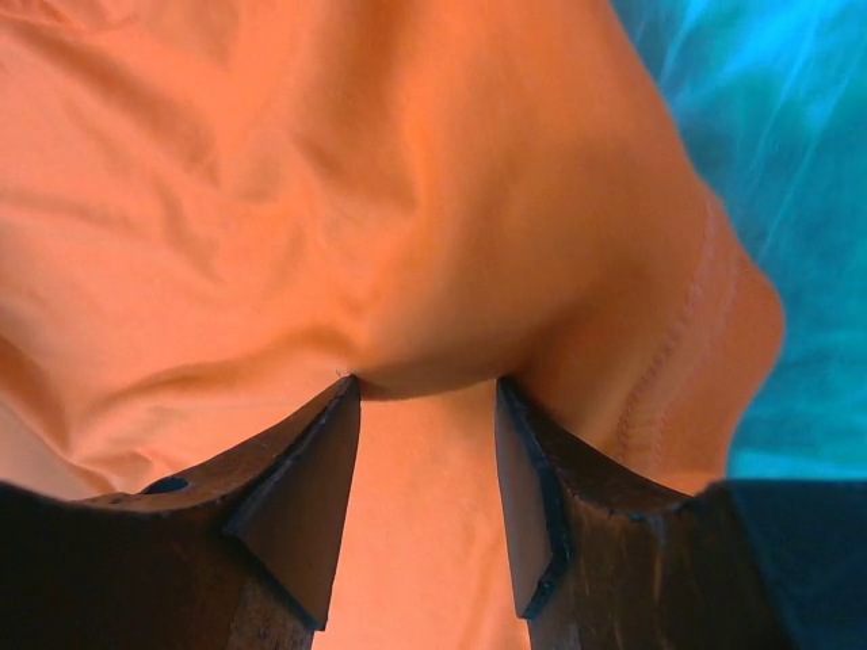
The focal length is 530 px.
Question: In the left-right direction, how far is the orange cloth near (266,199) from the fingers (mm)? Roughly is fine. Digits only. Positive means right.
Answer: -45

Question: Quick check: fingertips to the orange cloth, along the approach axis, how far (mm)? Roughly is fine. Digits only.
Answer: 39

